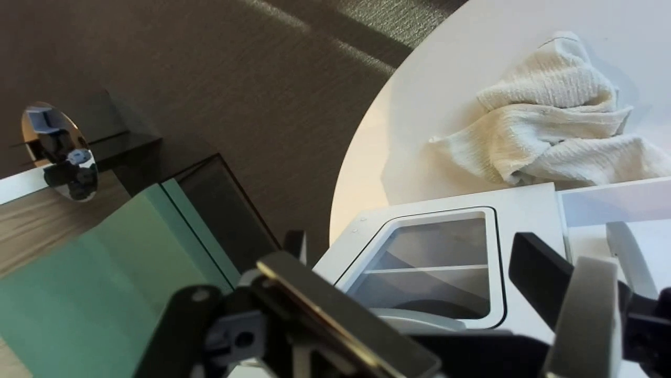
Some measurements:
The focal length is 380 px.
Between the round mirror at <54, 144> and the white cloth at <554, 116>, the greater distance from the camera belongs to the round mirror.
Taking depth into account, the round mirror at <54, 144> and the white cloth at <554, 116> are 1.827 m apart.
